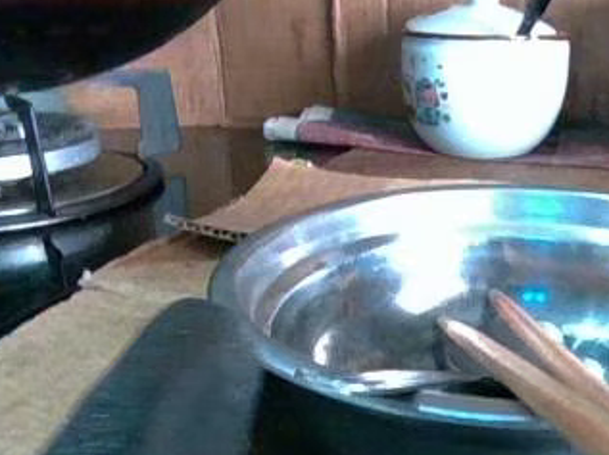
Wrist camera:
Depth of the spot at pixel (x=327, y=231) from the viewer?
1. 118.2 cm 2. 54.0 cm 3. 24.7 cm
3

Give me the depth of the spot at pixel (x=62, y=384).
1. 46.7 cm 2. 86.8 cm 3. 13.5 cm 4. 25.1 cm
4

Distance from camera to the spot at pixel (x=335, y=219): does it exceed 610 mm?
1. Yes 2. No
2

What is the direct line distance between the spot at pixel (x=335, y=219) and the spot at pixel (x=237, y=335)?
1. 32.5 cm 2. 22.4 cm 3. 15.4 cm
3

